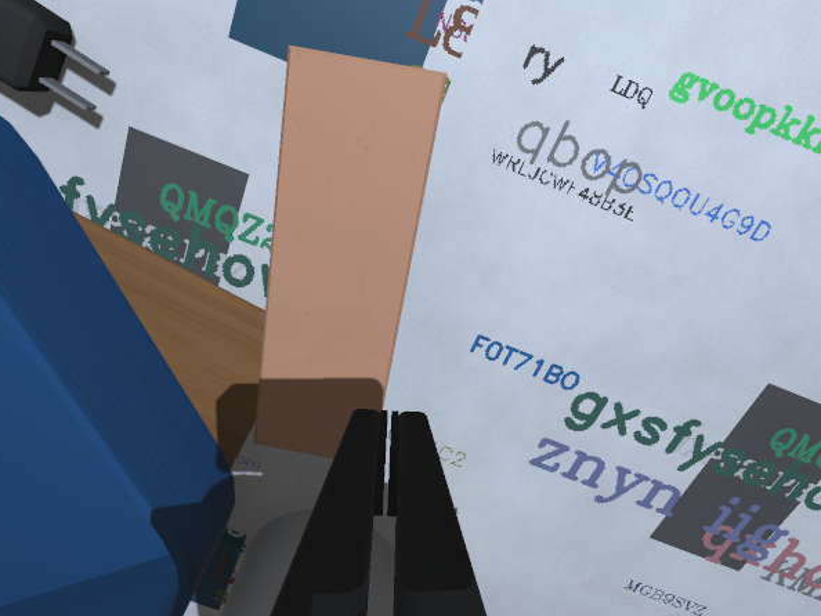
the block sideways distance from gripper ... 1.8 cm left
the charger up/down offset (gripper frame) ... 7.6 cm up
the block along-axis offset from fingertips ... 7.6 cm
